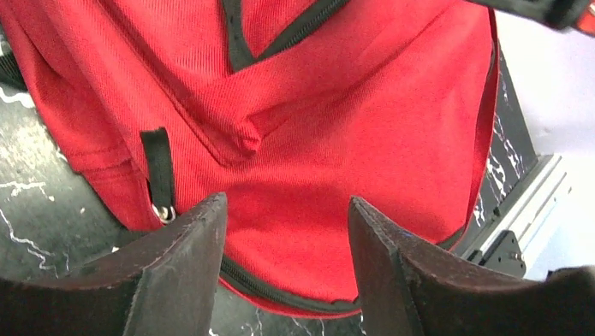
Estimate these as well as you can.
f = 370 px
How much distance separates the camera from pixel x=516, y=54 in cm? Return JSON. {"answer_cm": 53}
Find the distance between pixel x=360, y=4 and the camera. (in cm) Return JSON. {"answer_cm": 20}
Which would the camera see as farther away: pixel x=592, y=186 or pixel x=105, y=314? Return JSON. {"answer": "pixel x=592, y=186"}
